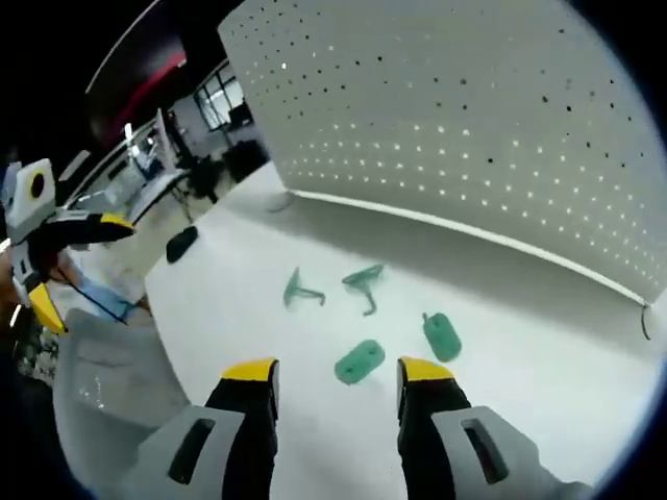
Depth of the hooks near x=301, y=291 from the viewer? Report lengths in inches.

9.5 inches

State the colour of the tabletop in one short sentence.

The tabletop is white.

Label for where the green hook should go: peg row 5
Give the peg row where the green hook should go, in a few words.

Peg row 5

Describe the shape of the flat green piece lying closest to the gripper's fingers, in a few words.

Rounded rectangle

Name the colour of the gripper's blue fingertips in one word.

Yellow

